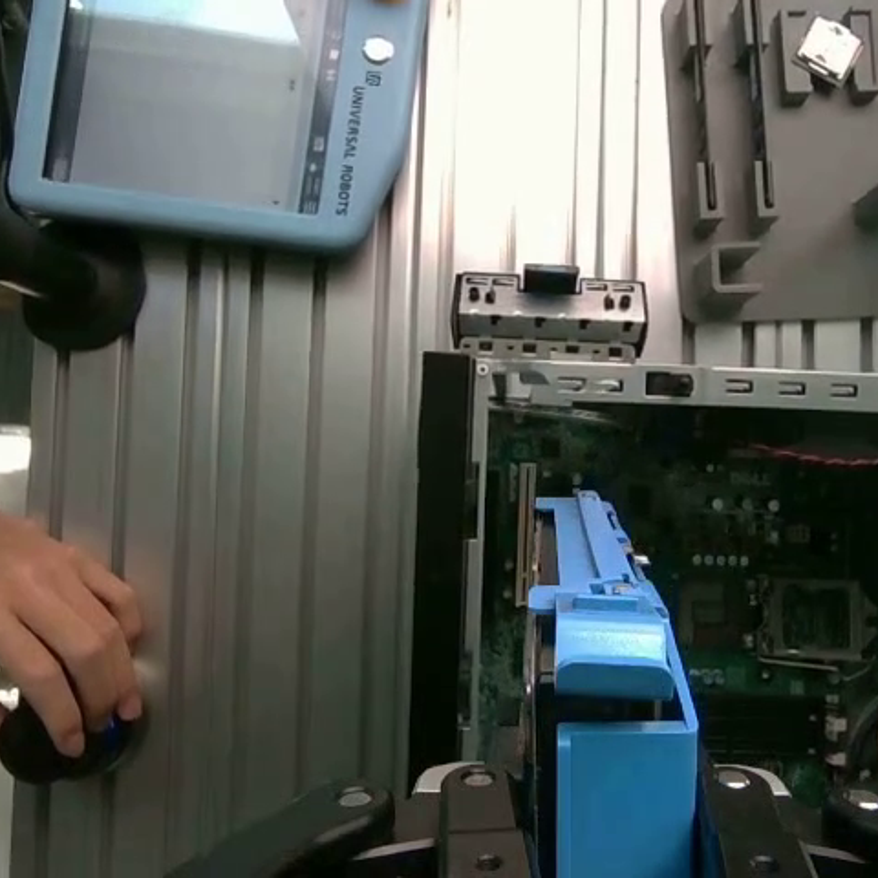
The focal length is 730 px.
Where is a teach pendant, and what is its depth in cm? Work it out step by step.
Location: (213, 110)
Opposite edges: (23, 86), (404, 129)
Apparent size = √((404 - 23)² + (129 - 86)²) = 383 px
True size ≈ 22.3 cm
Depth = focal length · true size / apparent size = 730 · 22.3 / 383 = 42.5 cm
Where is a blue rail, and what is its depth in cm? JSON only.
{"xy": [608, 694], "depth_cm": 10.9}
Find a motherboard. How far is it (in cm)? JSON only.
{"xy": [745, 549], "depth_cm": 45.0}
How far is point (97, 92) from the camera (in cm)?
42.8
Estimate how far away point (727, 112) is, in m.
0.466
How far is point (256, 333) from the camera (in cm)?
46.1
